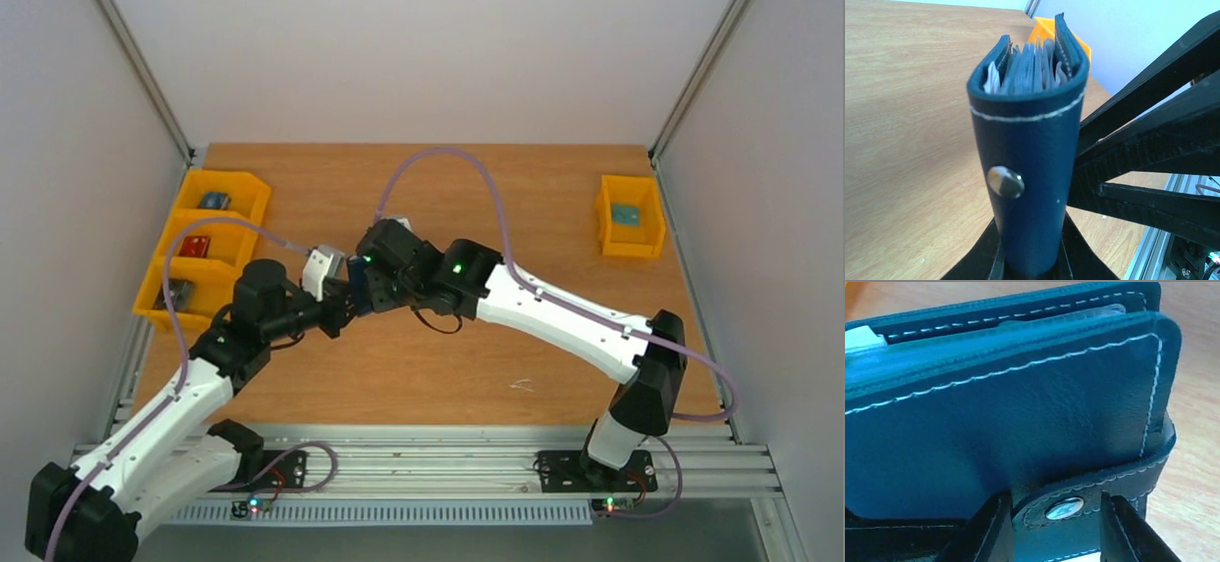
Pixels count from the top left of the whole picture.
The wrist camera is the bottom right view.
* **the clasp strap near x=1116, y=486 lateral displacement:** Right: 0.015 m
